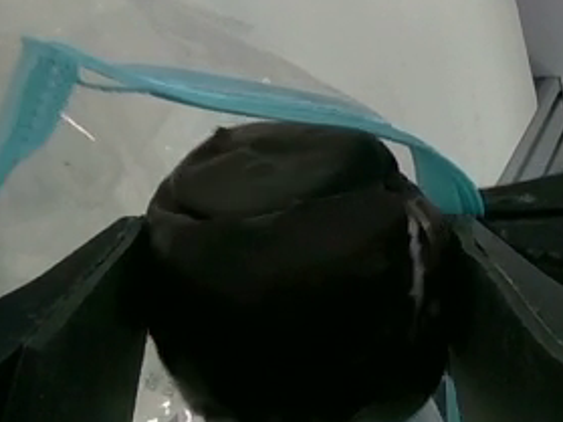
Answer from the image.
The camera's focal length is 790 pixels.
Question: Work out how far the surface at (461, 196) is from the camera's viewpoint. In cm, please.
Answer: 15.9

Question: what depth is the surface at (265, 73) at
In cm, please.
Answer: 30.5

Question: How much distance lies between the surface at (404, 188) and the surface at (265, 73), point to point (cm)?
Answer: 18.2

